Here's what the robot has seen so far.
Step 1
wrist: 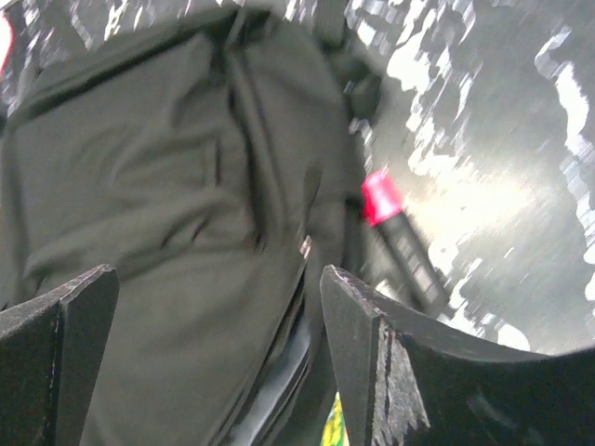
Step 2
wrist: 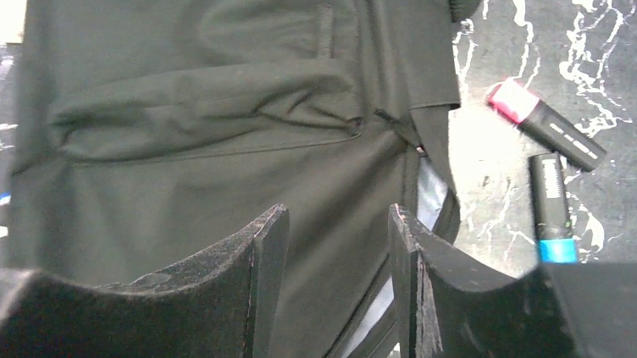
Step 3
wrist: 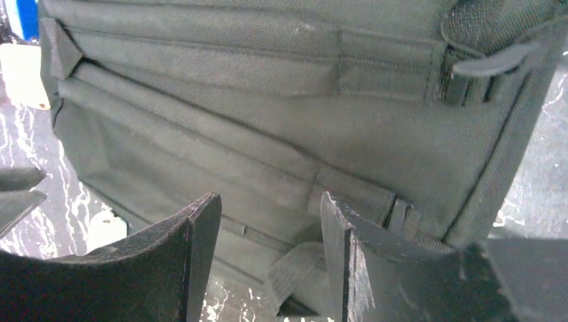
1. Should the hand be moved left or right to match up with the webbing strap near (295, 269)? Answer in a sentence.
Relative to my fingers, the webbing strap near (295, 269) is on my right.
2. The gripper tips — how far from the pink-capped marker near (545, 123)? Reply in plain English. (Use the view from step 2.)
Straight-line range from the fingertips to the pink-capped marker near (545, 123): 24.1 cm.
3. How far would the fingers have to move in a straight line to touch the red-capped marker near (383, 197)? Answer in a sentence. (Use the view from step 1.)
The Euclidean distance from the gripper fingertips to the red-capped marker near (383, 197) is 20.0 cm.
